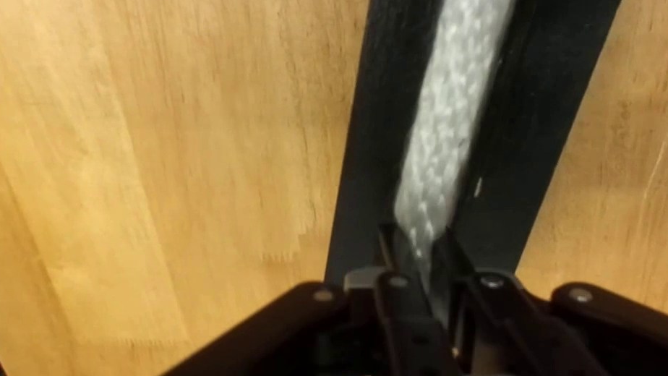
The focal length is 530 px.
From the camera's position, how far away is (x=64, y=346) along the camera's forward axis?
1.092 feet

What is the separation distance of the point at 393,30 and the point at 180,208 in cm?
15.8

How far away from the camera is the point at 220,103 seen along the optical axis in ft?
0.791

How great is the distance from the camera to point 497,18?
149 millimetres

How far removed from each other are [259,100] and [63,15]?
0.093 meters

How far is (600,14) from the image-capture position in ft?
0.493

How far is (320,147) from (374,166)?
6.9 cm

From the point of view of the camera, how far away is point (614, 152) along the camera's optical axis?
8.90 inches

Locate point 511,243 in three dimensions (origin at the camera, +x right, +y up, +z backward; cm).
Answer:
(6.1, -1.9, -18.5)

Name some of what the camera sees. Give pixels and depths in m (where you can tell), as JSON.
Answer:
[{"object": "long flat black bar", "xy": [372, 87], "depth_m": 0.168}, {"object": "thin white woven rope", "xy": [467, 58]}]

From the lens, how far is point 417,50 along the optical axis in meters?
0.161

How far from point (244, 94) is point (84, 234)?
12.8 cm

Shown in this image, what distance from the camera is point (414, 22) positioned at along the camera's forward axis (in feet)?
0.516

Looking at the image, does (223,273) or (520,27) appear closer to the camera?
(520,27)

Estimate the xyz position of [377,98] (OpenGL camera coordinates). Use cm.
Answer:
(1.3, 2.8, -16.9)

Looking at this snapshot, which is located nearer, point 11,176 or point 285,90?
point 285,90

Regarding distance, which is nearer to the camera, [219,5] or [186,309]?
[219,5]

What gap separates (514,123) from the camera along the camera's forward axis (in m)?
0.166
